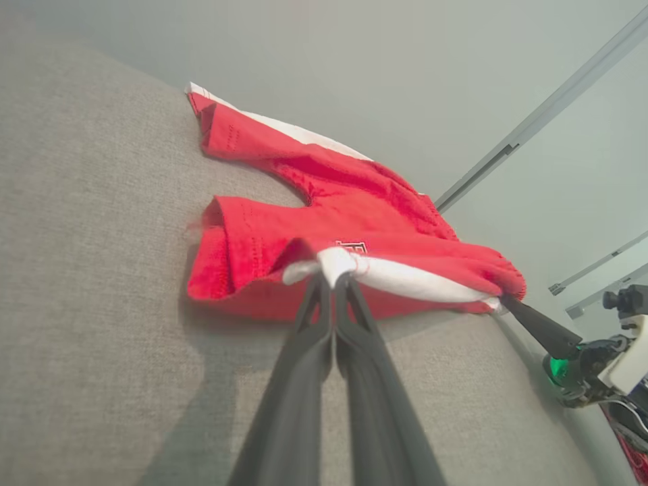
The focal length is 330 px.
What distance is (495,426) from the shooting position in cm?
23.2

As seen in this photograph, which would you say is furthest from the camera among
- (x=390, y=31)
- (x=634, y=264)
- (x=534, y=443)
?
(x=634, y=264)

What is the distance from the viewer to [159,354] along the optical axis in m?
0.140

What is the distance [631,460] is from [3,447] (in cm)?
54.2

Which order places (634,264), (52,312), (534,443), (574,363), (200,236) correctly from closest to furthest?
(52,312) < (200,236) < (534,443) < (574,363) < (634,264)

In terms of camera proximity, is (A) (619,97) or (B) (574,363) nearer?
(B) (574,363)

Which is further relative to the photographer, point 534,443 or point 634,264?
point 634,264

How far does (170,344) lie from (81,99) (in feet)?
0.600

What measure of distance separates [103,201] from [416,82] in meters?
0.589

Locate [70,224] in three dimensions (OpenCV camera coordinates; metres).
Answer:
(-0.118, -0.009, 0.157)

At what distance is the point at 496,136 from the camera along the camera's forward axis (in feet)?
2.308

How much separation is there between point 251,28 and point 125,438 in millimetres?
558

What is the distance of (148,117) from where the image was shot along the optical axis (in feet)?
0.814

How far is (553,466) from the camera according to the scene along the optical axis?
24.4 centimetres

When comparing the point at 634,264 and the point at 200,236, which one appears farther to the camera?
the point at 634,264

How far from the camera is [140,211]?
184mm

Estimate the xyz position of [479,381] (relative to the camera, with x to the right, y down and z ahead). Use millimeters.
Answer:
(126, 112, 256)

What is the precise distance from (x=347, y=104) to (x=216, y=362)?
0.581m

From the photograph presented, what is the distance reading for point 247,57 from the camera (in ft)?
1.766

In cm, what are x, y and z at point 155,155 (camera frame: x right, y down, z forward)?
(-11.0, -5.7, 22.3)

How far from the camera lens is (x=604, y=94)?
0.642 meters

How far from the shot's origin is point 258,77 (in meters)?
0.565

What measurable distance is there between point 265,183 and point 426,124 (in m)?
0.521
